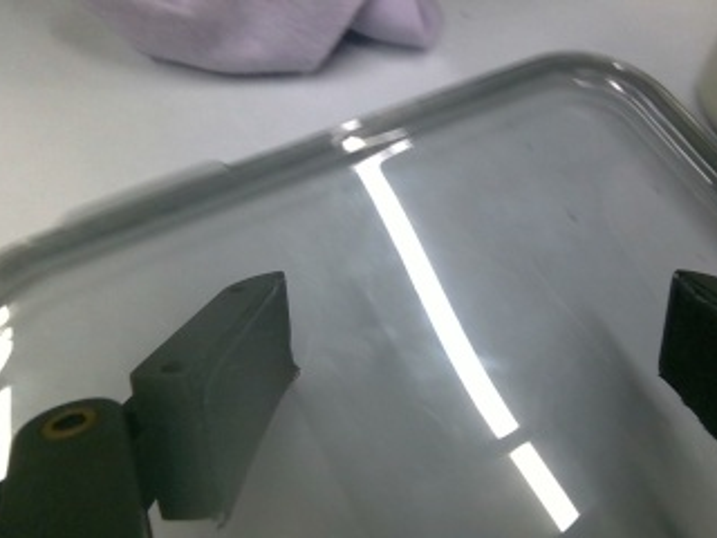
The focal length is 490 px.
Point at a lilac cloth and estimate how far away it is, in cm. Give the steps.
Location: (225, 36)
Edge pixels: (124, 36), (435, 36)
Size in pixels = 435 − 124 = 311 px
Real size ≈ 9.8 cm
Depth = focal length × real size ÷ size in pixels = 490 × 9.8 ÷ 311 = 15.4 cm
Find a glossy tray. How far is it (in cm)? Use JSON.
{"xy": [480, 225], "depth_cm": 12.7}
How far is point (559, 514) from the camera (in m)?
0.097
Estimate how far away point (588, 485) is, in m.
0.099
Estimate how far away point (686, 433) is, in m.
0.105
